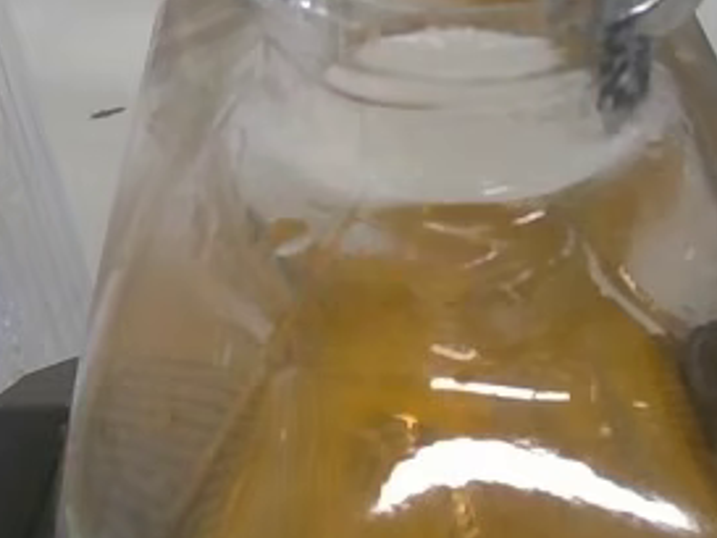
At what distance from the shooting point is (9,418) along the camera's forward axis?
0.07 meters

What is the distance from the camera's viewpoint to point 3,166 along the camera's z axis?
0.413 feet

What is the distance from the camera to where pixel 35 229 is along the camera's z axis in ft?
0.44

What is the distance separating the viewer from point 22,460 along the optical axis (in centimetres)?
6.6
